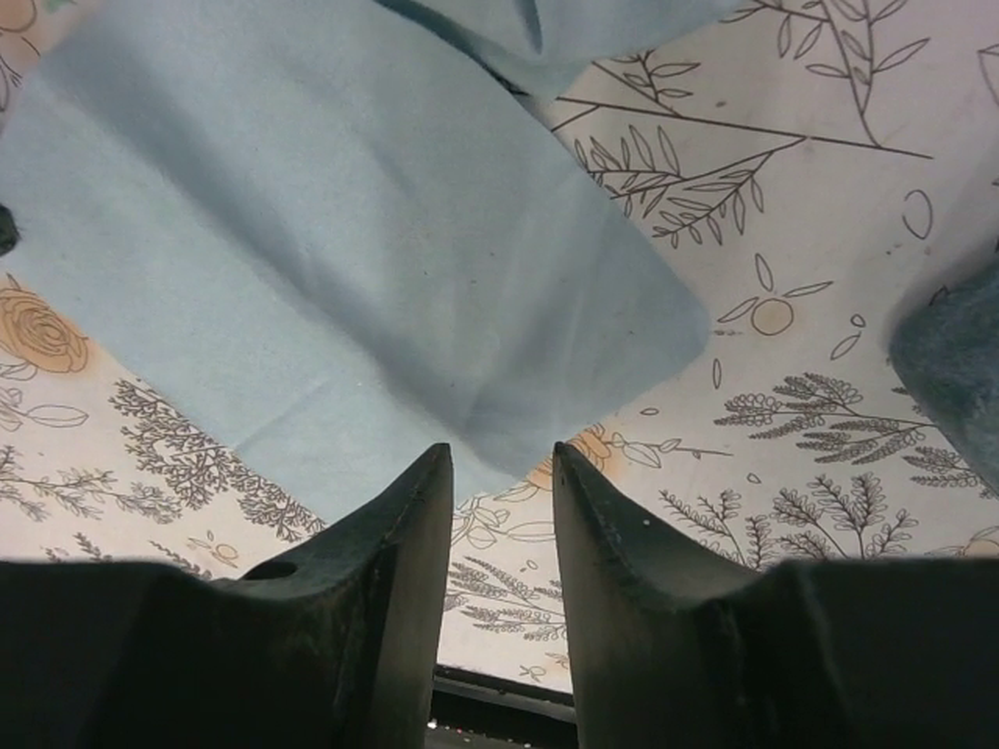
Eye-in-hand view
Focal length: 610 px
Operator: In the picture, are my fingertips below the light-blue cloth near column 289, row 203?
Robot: yes
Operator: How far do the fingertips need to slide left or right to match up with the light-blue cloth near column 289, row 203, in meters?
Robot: 0.047 m to the left
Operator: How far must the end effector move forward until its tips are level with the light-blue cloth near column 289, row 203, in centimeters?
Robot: 3.8 cm
